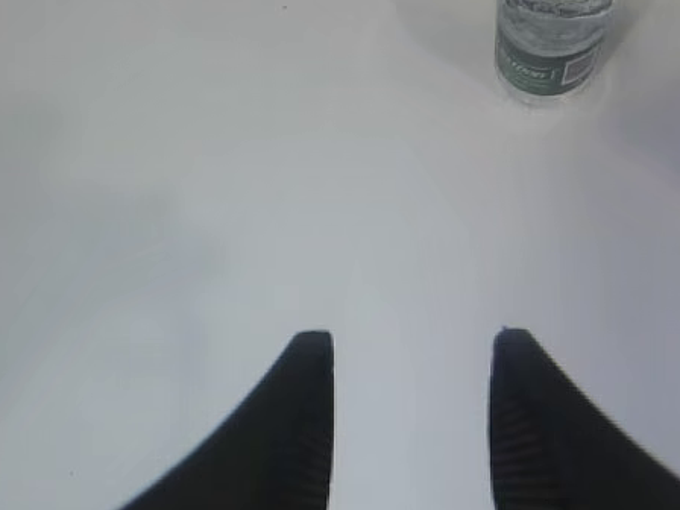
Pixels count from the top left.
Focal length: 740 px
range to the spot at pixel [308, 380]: 10.1 cm
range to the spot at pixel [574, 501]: 7.4 cm
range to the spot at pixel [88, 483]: 46.1 cm
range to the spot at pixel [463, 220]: 44.2 cm
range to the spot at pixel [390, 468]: 42.7 cm
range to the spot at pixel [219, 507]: 7.5 cm
